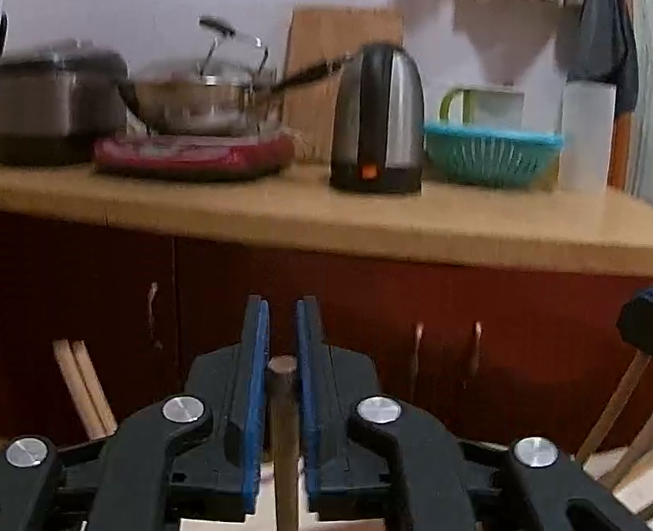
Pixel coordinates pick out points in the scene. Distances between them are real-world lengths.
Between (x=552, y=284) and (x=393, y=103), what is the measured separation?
33.5cm

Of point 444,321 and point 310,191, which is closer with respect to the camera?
point 444,321

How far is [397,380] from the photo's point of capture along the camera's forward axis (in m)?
0.64

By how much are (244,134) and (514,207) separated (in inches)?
18.20

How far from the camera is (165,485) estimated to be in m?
0.07

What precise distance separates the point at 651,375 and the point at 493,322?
27.3 centimetres

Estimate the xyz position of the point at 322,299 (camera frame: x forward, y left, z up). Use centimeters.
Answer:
(62.1, 0.4, -4.2)

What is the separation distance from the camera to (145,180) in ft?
2.46

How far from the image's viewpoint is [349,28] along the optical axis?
3.315 feet

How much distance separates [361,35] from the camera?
1.01m

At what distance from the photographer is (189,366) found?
0.69 meters

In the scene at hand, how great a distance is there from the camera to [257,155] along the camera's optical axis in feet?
2.61

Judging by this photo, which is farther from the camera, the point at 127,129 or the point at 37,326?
the point at 127,129

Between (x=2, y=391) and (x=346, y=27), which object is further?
(x=346, y=27)

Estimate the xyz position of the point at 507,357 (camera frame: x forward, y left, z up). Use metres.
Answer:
(0.611, -0.232, -0.123)

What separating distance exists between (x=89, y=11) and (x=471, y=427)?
1305mm

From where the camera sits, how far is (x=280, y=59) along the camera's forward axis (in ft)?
3.55
